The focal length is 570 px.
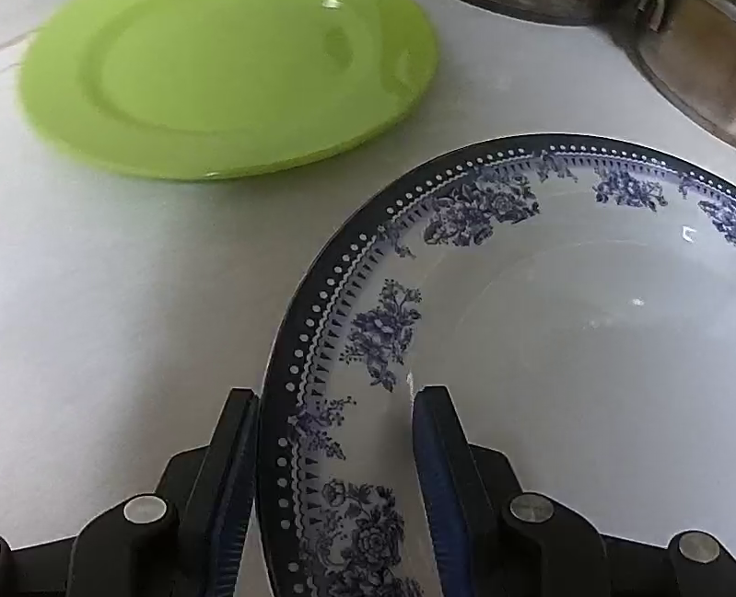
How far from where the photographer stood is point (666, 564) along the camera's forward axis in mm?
70

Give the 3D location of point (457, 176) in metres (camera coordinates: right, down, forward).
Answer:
(0.026, -0.035, 0.160)

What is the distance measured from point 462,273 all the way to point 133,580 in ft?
0.377

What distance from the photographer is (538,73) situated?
283mm

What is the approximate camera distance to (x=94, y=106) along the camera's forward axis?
224 millimetres

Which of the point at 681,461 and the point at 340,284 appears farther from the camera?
the point at 681,461

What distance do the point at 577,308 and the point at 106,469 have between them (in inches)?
6.01

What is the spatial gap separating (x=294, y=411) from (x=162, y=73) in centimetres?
20.8

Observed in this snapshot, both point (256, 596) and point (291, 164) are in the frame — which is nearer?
point (256, 596)

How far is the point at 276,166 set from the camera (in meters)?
0.204

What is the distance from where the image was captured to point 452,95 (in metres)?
0.263

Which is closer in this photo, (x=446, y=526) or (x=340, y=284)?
(x=446, y=526)

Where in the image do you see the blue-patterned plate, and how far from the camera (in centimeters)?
(621, 335), 17.1 centimeters

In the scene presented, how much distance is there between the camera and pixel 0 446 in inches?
5.88

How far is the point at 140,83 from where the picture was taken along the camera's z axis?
0.794ft

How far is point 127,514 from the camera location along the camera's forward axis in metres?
0.076

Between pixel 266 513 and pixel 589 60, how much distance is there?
0.309 meters

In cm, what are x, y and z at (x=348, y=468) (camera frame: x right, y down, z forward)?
(-0.4, 3.5, 11.1)
